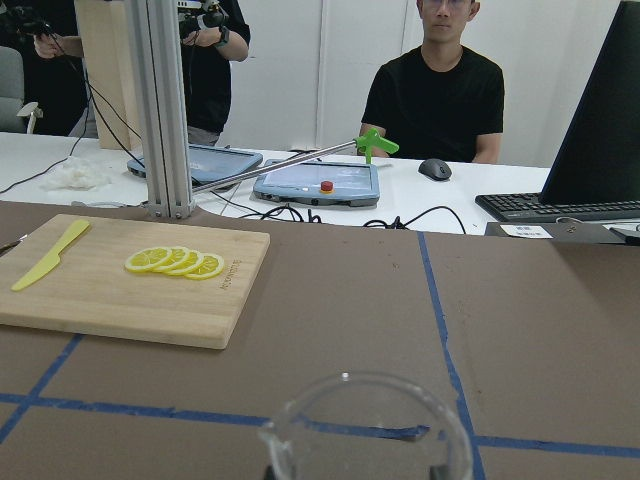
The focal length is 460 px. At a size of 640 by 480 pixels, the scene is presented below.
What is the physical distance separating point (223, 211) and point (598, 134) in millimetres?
719

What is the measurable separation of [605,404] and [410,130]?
1.311m

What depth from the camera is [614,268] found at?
67.8 centimetres

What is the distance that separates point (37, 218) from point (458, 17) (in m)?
1.335

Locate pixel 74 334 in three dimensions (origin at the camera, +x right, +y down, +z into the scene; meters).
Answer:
(-0.265, 0.103, 0.497)

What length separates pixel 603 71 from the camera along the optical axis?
0.667 m

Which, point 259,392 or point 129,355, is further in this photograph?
point 129,355

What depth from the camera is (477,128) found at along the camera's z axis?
5.250 ft

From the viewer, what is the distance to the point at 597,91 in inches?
26.87

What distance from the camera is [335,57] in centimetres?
243.6

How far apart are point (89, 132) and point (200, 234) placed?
1.048 metres

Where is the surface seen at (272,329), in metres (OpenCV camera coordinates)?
(-0.055, 0.103, 0.521)

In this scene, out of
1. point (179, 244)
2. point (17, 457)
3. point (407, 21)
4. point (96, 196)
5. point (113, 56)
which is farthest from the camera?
point (407, 21)

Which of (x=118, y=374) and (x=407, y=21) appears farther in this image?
(x=407, y=21)

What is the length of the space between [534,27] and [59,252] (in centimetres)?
250.2

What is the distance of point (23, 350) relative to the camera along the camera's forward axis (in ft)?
1.552

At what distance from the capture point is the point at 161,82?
63.8cm

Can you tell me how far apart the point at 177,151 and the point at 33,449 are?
1.422 ft

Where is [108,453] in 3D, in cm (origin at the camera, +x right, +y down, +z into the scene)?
(-17.3, 17.5, 37.5)

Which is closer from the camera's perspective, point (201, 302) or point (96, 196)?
point (201, 302)

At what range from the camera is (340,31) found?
93.45 inches

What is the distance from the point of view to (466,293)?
604 millimetres

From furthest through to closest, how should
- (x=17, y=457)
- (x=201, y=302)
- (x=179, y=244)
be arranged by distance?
(x=179, y=244)
(x=201, y=302)
(x=17, y=457)
